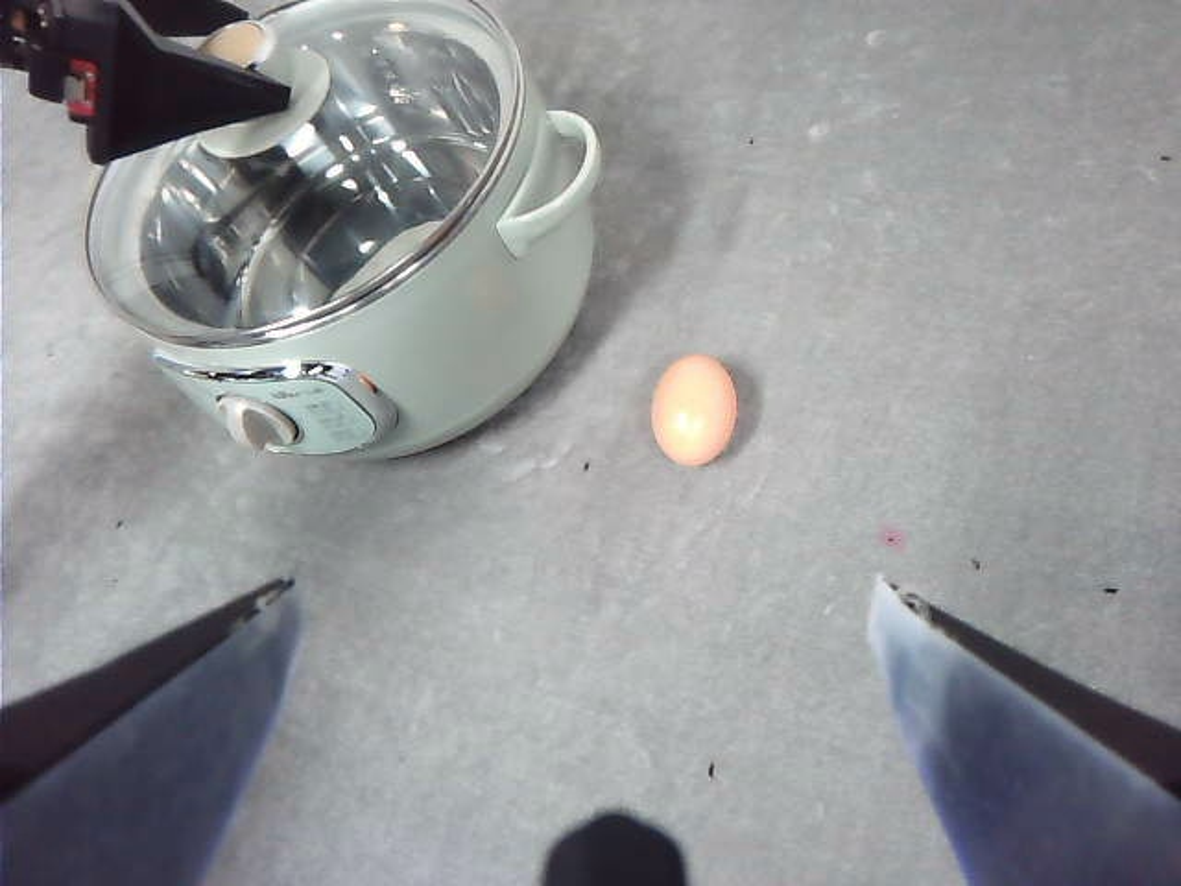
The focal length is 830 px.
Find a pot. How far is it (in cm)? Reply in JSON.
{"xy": [425, 314], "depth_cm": 37.5}
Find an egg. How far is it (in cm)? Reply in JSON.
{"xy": [692, 410], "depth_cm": 40.1}
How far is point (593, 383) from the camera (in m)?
0.466
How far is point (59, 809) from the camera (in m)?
0.077
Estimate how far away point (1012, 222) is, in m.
0.440
